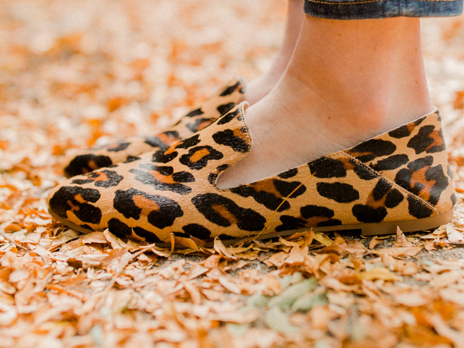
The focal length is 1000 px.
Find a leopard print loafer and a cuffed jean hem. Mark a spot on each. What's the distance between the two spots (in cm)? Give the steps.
Leopard print loafer: at (273, 202), depth: about 63.5 cm
Cuffed jean hem: at (385, 7), depth: about 58.4 cm
Offset in the image plane: about 13.6 cm
Depth offset = 63.5 - 58.4 = 5.1 cm
Total distance = sqrt(offset in the image plane^2 + depth offset^2) = sqrt(13.6^2 + 5.1^2) = 14.5 cm
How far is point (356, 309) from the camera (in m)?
0.569
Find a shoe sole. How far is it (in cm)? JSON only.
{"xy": [361, 227], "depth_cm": 64.7}
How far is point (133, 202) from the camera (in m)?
0.641
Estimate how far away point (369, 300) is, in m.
0.576
